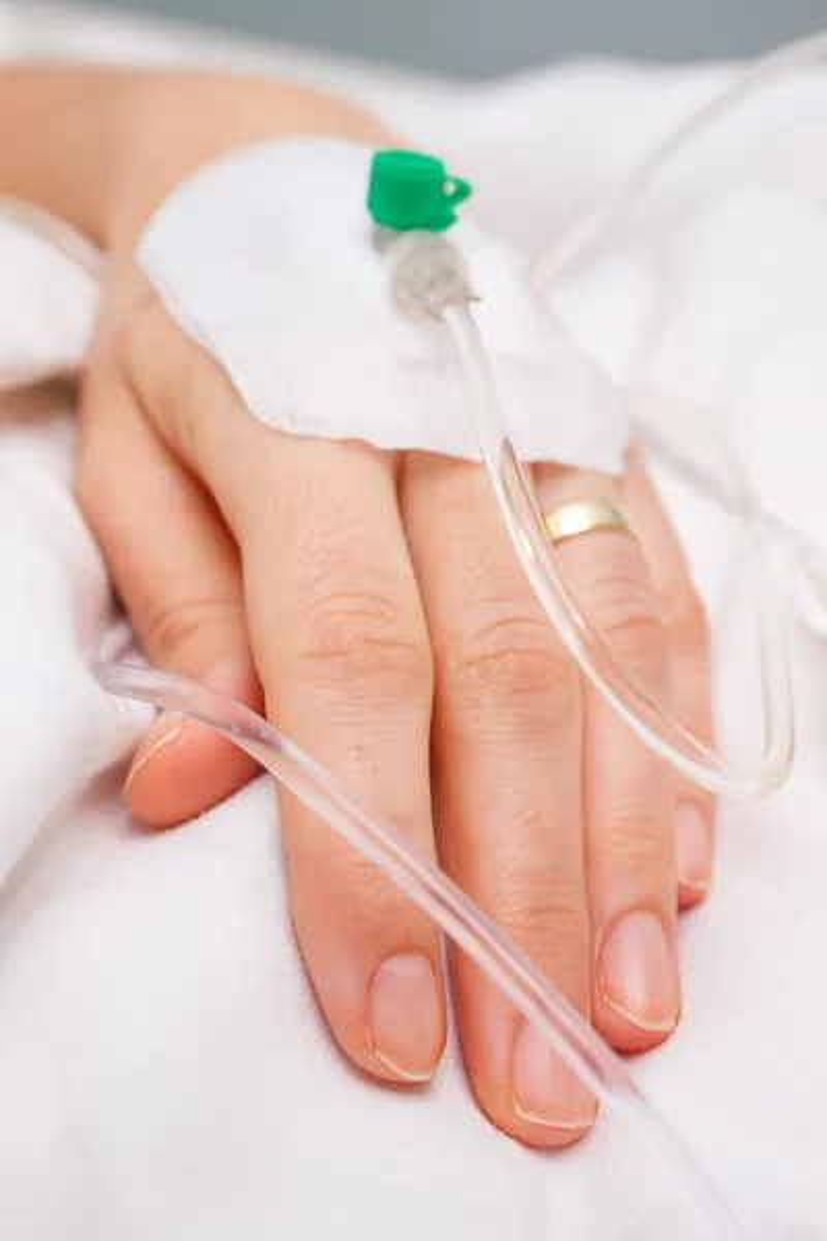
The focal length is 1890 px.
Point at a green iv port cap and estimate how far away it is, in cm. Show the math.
Position in the image: (414, 191)
Edge pixels: (371, 178), (457, 205)
Size in pixels = √((457 - 371)² + (205 - 178)²) = 90 px
Physical size ≈ 1.4 cm
Distance from the camera = focal length · physical size / size in pixels = 1890 · 1.4 / 90 = 29.4 cm
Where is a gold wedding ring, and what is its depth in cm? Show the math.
Position in the image: (584, 520)
Edge pixels: (544, 524), (625, 516)
Size in pixels = √((625 - 544)² + (524 - 516)²) = 81 px
Physical size ≈ 1.3 cm
Distance from the camera = focal length · physical size / size in pixels = 1890 · 1.3 / 81 = 30.3 cm
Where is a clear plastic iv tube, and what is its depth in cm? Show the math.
Position in the image: (447, 917)
Edge pixels: (100, 662), (745, 1233)
Size in pixels = √((745 - 100)² + (1233 - 662)²) = 861 px
Physical size ≈ 10.6 cm
Distance from the camera = focal length · physical size / size in pixels = 1890 · 10.6 / 861 = 23.3 cm
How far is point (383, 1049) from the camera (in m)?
0.234
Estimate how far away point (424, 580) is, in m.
0.278
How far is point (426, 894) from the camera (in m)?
0.234
